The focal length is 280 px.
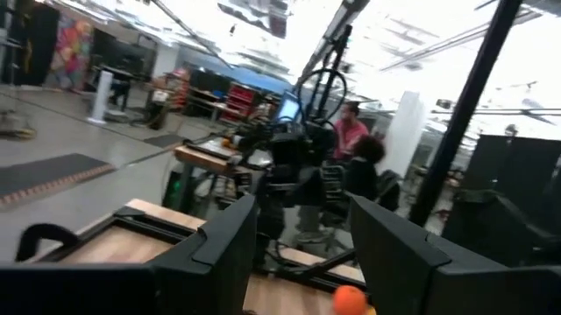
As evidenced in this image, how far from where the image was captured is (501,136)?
9.211ft

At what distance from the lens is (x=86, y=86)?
16.735ft

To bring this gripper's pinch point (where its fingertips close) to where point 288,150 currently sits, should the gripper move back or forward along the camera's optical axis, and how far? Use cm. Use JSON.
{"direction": "forward", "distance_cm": 38.4}

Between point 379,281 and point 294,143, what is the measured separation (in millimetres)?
413

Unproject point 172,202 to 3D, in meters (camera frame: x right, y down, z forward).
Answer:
(-0.824, 0.321, 2.119)

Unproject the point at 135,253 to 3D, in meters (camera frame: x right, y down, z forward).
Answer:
(-0.329, 0.210, 0.631)

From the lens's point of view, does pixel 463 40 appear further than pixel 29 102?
No

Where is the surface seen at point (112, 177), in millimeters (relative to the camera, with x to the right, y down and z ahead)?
(-1781, 183, 2959)

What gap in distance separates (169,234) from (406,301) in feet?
2.44

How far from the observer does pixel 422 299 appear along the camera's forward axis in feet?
0.20

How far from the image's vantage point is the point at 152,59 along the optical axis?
5.18 meters

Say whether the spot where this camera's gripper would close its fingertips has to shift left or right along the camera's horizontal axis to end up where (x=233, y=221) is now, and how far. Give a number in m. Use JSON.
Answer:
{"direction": "left", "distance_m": 0.024}

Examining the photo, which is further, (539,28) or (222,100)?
(222,100)

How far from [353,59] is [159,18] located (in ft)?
11.60

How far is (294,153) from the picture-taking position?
1.612ft

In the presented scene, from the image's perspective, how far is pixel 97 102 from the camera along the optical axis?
4603 mm

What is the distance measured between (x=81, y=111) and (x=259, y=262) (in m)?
5.42

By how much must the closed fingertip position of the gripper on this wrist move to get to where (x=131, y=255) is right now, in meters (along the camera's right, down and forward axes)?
(-0.343, 0.191, 0.511)

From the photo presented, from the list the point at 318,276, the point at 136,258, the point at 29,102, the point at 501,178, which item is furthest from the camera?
the point at 29,102

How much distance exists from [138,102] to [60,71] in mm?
1341

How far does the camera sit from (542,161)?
2277 mm

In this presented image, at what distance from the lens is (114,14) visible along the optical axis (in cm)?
493.6

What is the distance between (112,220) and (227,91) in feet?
16.18

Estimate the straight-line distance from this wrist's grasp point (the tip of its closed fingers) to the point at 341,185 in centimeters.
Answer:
37.4

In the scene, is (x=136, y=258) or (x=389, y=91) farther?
(x=389, y=91)

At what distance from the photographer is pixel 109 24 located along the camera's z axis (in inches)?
195.13

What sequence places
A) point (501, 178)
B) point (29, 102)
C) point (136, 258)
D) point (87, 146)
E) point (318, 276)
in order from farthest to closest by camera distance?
1. point (29, 102)
2. point (87, 146)
3. point (501, 178)
4. point (318, 276)
5. point (136, 258)
